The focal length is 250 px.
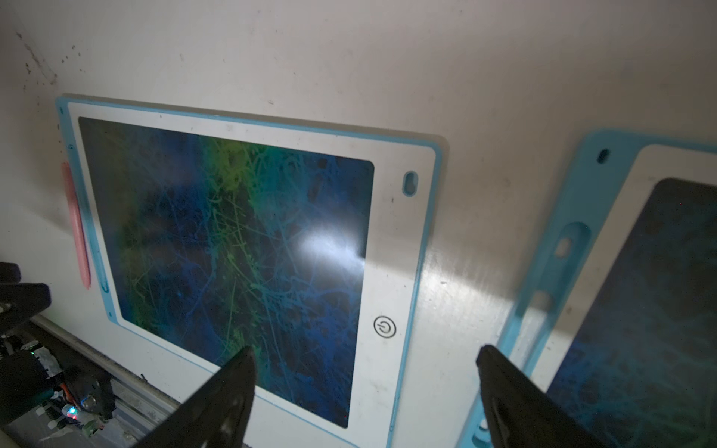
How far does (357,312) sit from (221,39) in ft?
0.53

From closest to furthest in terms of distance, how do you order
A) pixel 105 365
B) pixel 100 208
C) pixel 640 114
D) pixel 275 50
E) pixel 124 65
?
pixel 640 114, pixel 275 50, pixel 124 65, pixel 100 208, pixel 105 365

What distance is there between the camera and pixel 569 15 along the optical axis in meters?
0.09

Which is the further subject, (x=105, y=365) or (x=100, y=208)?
(x=105, y=365)

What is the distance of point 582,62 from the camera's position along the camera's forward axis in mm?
91

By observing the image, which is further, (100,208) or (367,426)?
(100,208)

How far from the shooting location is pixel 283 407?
19.3cm

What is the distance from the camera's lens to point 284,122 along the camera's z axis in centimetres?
13.5

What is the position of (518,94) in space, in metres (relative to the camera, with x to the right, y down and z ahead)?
(0.062, -0.047, 0.100)

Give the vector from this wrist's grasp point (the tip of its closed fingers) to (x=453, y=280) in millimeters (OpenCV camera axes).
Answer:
(45, -23, 31)

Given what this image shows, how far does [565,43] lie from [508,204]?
0.06 metres

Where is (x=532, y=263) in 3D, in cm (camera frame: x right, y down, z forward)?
(7.6, 1.8, 11.2)

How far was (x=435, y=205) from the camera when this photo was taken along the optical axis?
0.12 m

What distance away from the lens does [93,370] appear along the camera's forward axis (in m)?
0.28

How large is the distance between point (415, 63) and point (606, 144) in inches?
3.10

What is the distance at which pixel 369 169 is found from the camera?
12.5 centimetres

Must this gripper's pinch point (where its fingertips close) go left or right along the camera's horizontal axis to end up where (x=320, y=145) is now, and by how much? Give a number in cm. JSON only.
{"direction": "left", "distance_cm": 2.2}

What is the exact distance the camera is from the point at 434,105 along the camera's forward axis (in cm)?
11.0

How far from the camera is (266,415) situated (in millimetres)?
204

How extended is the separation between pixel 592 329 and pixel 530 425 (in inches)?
2.62

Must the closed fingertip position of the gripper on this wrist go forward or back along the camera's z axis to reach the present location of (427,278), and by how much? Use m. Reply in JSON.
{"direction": "forward", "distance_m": 0.034}

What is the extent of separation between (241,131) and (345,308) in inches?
4.48

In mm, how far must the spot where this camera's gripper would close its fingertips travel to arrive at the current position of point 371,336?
56

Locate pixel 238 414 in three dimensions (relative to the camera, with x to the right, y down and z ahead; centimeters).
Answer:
(-4.2, 6.2, 8.6)

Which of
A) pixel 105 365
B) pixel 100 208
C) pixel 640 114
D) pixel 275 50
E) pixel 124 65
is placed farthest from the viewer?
pixel 105 365

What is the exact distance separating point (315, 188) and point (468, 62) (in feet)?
0.29
